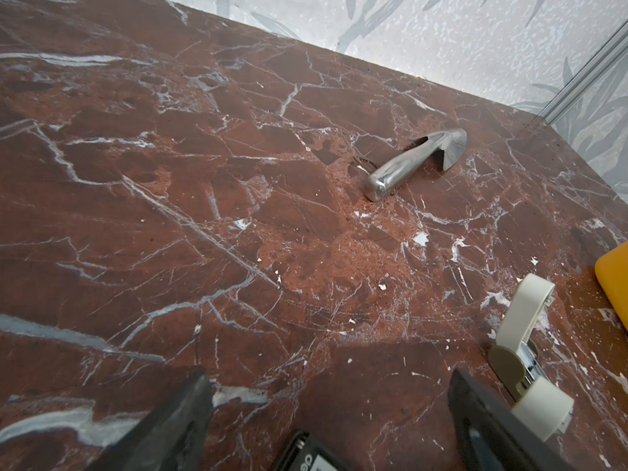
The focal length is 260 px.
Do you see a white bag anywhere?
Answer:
No.
Is there a shiny metal trowel in this image?
Answer:
Yes.
